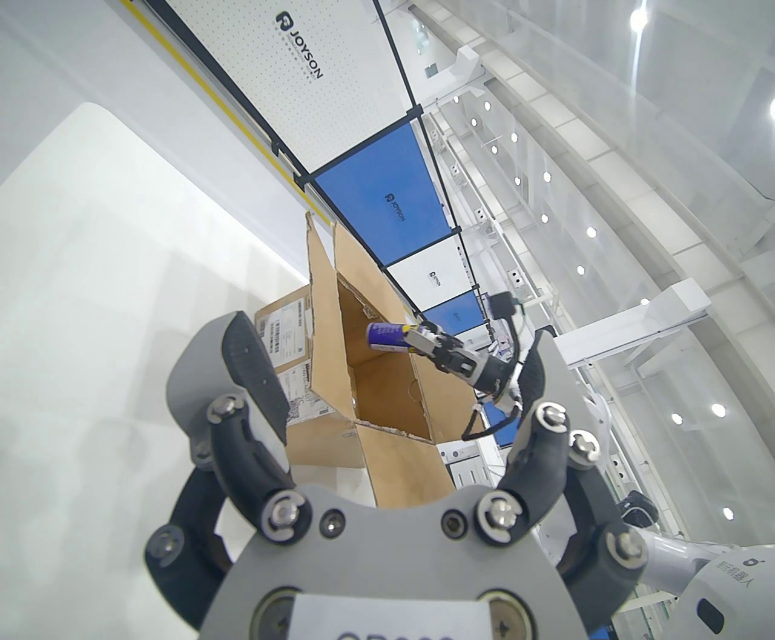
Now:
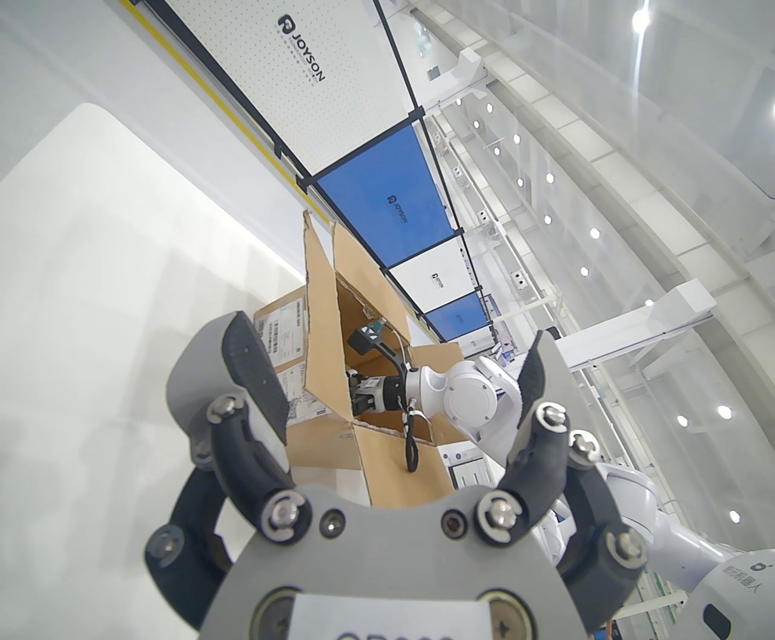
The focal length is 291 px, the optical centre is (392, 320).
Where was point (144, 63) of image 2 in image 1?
[140, 59]
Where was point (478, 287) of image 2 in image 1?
[475, 285]
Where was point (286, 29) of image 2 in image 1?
[284, 26]
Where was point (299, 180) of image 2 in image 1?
[296, 178]
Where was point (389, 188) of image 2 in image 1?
[386, 186]
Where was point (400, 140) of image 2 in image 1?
[398, 138]
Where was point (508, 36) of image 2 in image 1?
[506, 34]
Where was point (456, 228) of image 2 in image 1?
[454, 226]
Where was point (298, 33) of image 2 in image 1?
[296, 30]
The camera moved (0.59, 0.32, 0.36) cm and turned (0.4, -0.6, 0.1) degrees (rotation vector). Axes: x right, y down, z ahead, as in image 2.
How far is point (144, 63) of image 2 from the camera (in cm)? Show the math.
Same point in image 1: (140, 59)
Lens distortion: too large to triangulate
Estimated depth ≈ 130.4 cm
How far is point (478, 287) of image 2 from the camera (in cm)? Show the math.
Same point in image 1: (475, 285)
Lens distortion: small
Corrected for the turn = (475, 285) rotated by (-0.4, 0.6, -0.1) degrees = (478, 287)
Shift in x = 478 - 478 = 0 px, too small to triangulate
Estimated depth ≈ 410.7 cm
